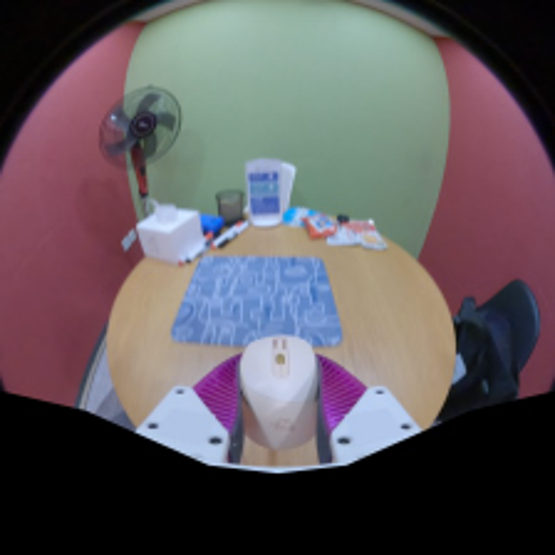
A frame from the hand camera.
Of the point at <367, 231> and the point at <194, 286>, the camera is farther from the point at <367, 231>.
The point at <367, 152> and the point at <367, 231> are 0.890 m apart.
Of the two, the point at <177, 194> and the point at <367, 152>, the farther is the point at <177, 194>.
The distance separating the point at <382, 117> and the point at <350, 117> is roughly 0.232 m.
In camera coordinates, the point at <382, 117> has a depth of 0.978 m.
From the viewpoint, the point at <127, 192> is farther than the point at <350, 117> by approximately 0.236 m.
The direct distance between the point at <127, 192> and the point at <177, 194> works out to 0.435 m.
